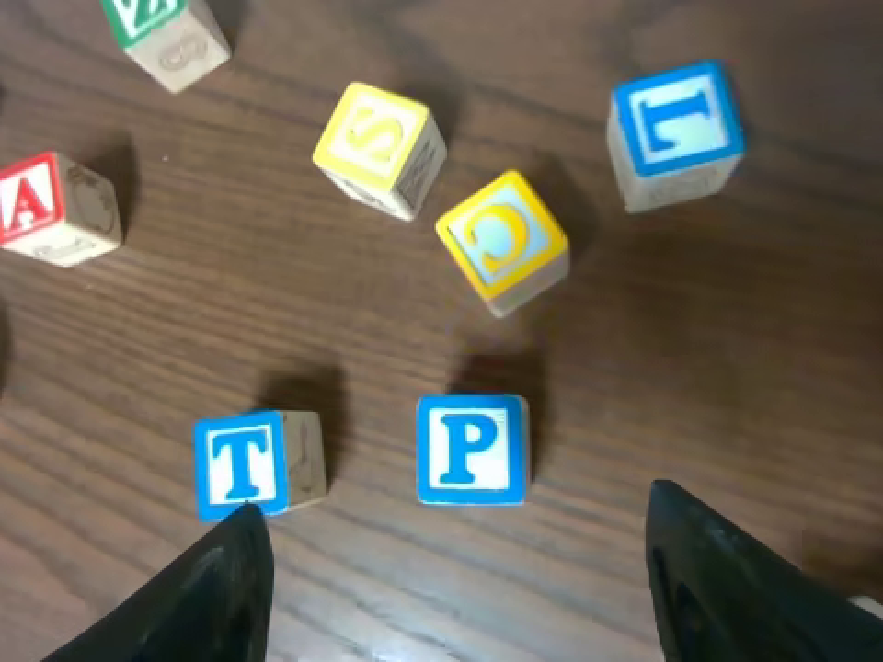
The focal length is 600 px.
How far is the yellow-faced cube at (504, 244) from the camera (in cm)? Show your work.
Physical size: about 3.0 cm
Opposite edges: (464, 273), (550, 214)
Apparent size = sqrt((550 - 464)^2 + (273 - 214)^2) = 104 px
Distance from the camera = focal length * physical size / apparent size = 600 * 3.0 / 104 = 17.3 cm
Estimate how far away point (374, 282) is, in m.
0.213
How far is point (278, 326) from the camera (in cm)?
21.7
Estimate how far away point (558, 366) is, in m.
0.195
